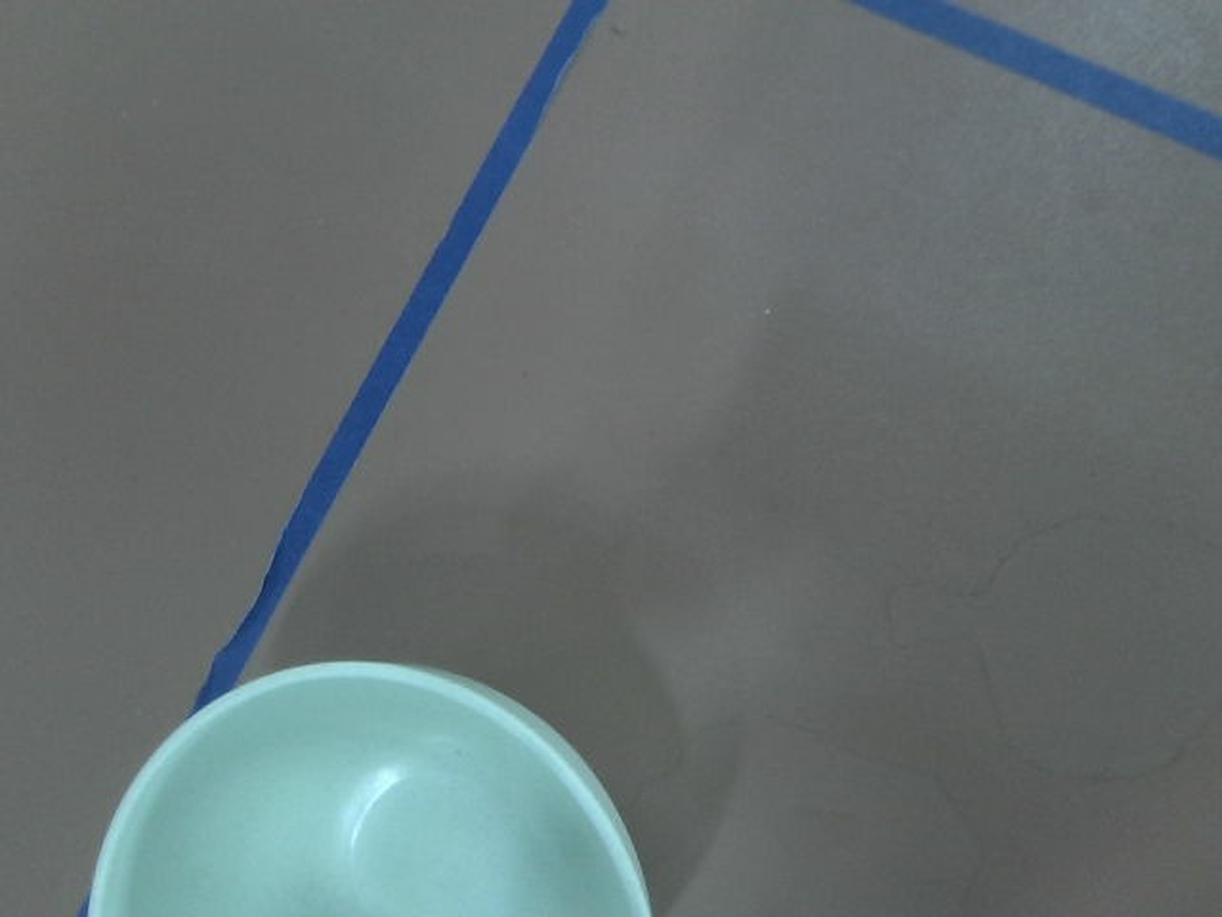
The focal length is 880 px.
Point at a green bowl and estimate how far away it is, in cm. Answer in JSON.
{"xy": [337, 788], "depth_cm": 24.1}
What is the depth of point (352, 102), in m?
0.264
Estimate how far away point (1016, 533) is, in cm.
22.7
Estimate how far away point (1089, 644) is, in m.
0.223
